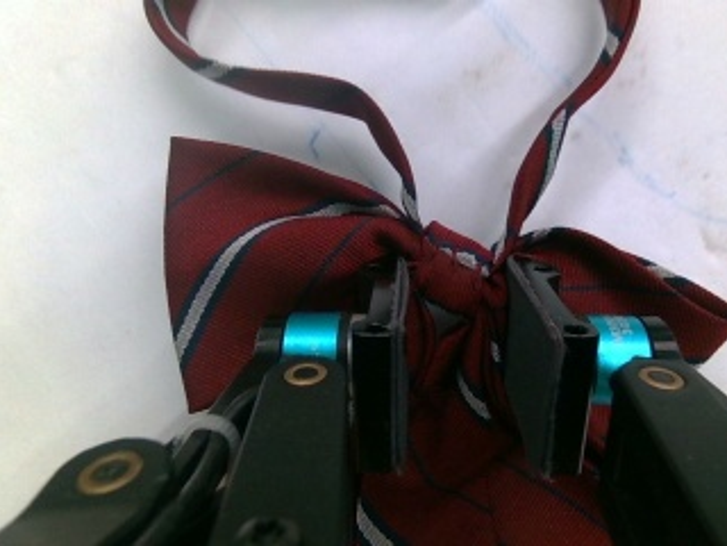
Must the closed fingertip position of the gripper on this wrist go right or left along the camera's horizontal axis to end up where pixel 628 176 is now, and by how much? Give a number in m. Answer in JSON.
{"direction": "right", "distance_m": 0.047}

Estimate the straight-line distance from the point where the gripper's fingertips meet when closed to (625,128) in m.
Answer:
0.065

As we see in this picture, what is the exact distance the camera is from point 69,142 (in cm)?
13.9

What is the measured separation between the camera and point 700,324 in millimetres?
86

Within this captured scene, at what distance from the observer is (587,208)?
0.119 m

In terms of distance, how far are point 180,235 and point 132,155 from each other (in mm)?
53

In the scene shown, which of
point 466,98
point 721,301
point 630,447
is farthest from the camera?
point 466,98

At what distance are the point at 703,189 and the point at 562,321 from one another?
7.5 centimetres

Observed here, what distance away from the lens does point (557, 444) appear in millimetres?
72

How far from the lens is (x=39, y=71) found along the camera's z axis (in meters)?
0.143

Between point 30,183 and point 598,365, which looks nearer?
point 598,365

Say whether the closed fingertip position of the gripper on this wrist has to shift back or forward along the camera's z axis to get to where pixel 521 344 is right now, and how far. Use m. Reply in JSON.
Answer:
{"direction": "back", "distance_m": 0.029}

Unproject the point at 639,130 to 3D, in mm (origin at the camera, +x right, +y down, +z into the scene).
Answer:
(70, -36, 119)

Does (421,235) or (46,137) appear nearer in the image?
(421,235)

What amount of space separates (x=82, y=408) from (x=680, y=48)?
17.8cm

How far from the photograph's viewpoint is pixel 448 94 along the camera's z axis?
12.7 centimetres

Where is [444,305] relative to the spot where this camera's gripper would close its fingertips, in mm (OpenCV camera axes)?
(-4, -1, -15)

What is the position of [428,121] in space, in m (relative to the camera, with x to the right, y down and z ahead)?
(0.017, -0.039, 0.127)

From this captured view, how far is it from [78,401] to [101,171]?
2.34 inches

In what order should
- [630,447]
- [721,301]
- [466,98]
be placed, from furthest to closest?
[466,98], [721,301], [630,447]

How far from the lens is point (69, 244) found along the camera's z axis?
0.443 ft

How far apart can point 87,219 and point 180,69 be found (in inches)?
1.85

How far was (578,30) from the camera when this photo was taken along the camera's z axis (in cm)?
12.5

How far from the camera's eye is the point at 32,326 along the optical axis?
0.134 meters

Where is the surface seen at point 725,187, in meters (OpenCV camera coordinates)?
(0.091, -0.021, 0.115)

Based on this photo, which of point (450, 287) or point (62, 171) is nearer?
point (450, 287)

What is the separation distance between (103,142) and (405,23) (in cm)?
8.7
